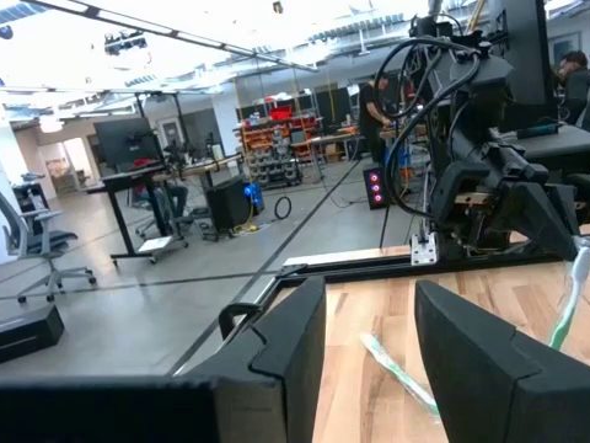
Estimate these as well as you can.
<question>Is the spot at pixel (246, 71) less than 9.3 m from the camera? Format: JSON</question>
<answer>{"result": true}</answer>
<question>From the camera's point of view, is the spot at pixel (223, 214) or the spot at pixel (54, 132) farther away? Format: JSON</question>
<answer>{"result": "spot at pixel (54, 132)"}</answer>
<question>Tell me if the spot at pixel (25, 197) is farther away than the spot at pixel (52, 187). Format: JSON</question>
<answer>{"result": false}</answer>
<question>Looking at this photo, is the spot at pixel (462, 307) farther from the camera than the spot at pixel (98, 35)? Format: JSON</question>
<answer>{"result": false}</answer>
